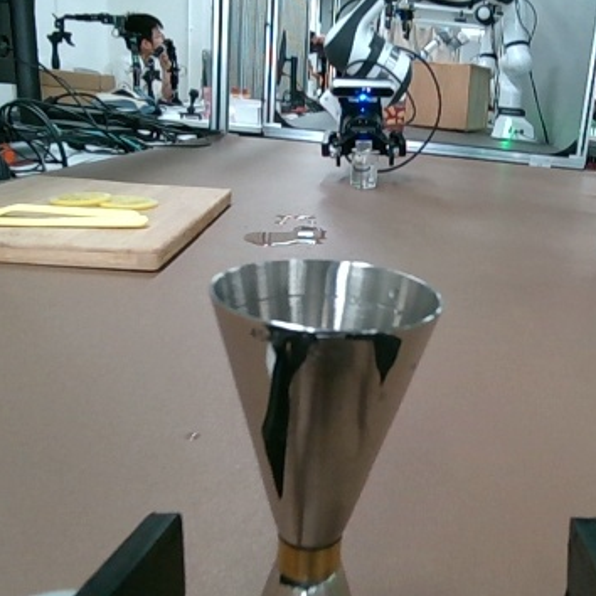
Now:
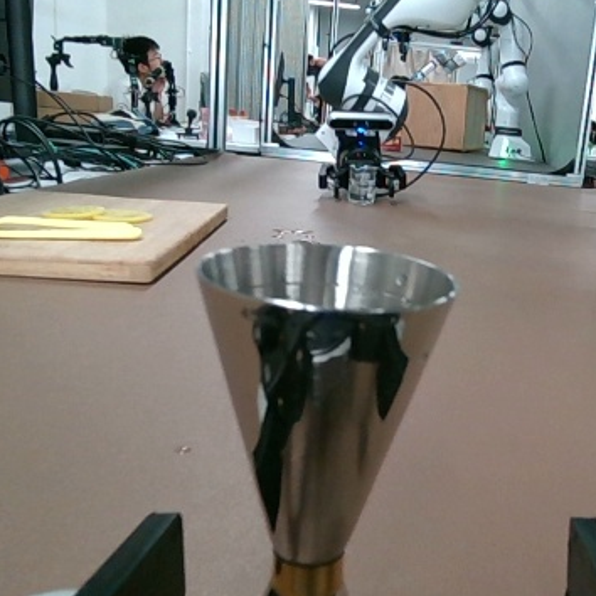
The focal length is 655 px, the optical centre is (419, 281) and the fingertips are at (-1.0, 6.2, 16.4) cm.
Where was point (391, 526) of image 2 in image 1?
[388, 510]
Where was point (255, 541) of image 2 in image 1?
[260, 522]
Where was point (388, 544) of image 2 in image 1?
[384, 527]
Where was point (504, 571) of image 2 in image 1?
[497, 556]
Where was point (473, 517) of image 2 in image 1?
[469, 504]
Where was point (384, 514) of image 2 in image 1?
[381, 498]
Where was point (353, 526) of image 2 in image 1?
[350, 513]
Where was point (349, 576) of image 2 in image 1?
[346, 557]
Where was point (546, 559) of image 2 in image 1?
[538, 546]
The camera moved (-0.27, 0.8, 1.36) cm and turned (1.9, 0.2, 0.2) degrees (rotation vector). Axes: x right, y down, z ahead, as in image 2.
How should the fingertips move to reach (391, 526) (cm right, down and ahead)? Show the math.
In image 1: (388, 510)
Lens distortion: small
With the camera's turn undone = (388, 510) rotated by (-1.9, -0.2, -0.2) degrees = (386, 535)
Disparity in y = 535 − 526 = 9 px, too small to triangulate
Depth ≈ 23.6 cm
Right of the camera = (x − centre x) × depth / focal length = (391 − 419) × 23.6 / 655 = -1.0 cm
Down from the camera = (y − centre y) × depth / focal length = (526 − 281) × 23.6 / 655 = 8.8 cm
Offset = (right, down, depth) − fingertips = (-1.0, 8.8, 23.6) − (-1.0, 6.2, 16.4) = (0.0, 2.6, 7.2) cm
If I closed now, would that point be between the fingertips? no
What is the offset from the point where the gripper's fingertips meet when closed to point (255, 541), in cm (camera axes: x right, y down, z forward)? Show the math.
In image 1: (260, 522)
Lens distortion: small
With the camera's turn undone = (260, 522) rotated by (-1.9, -0.2, -0.2) degrees = (256, 548)
Disparity in y = 548 − 541 = 7 px, too small to triangulate
Depth ≈ 22.0 cm
Right of the camera = (x − centre x) × depth / focal length = (255 − 419) × 22.0 / 655 = -5.5 cm
Down from the camera = (y − centre y) × depth / focal length = (541 − 281) × 22.0 / 655 = 8.7 cm
Offset = (right, down, depth) − fingertips = (-5.5, 8.7, 22.0) − (-1.0, 6.2, 16.4) = (-4.5, 2.5, 5.6) cm
If I closed now, would that point be between the fingertips? no
